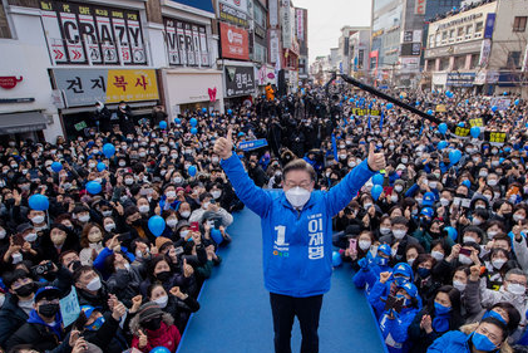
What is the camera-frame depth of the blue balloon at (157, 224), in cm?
478.1
